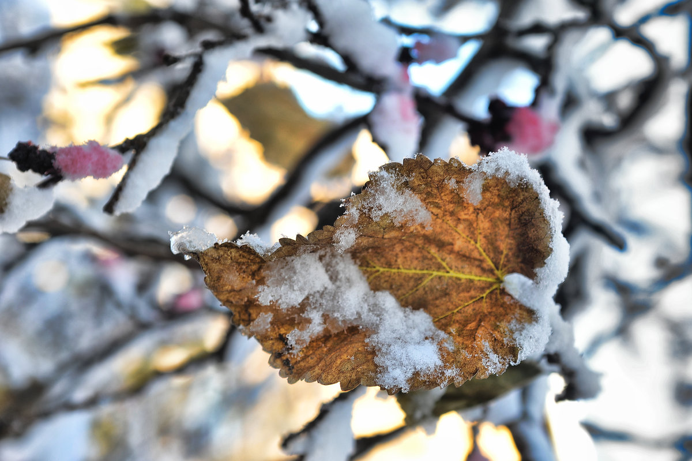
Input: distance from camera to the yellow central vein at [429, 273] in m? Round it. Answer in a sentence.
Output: It's roughly 0.07 metres from the lens.
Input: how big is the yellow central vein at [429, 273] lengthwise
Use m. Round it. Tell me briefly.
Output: 0.02 metres, roughly.
